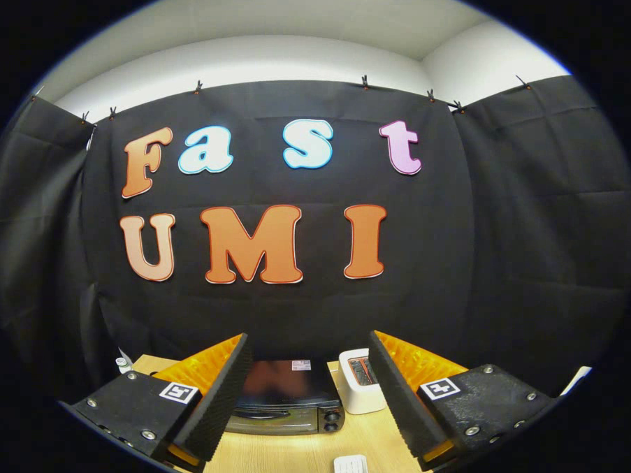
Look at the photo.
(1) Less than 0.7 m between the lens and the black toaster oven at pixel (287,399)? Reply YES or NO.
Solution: YES.
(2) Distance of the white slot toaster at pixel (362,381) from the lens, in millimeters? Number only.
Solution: 436
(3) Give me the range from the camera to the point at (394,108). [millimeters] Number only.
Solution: 814
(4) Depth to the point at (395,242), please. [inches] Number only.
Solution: 31.5
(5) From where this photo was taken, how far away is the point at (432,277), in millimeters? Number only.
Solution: 815
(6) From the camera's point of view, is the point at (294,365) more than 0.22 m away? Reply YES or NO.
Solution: YES.
